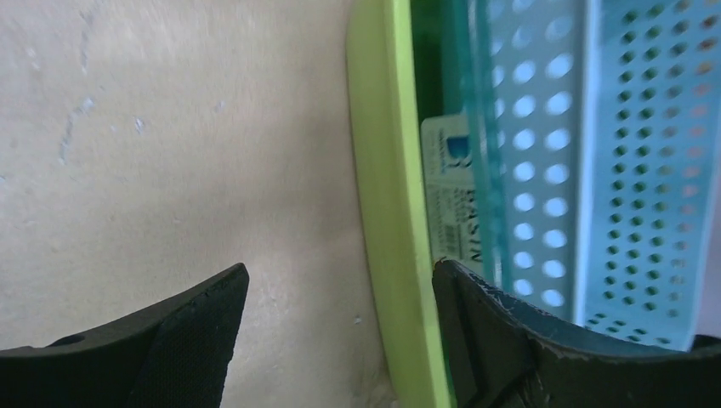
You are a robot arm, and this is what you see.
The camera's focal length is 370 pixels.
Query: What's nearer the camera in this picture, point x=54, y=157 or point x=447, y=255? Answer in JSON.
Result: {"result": "point x=54, y=157"}
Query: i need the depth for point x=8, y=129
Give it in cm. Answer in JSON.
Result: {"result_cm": 14.2}
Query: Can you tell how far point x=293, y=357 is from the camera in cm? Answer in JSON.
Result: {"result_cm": 21.6}
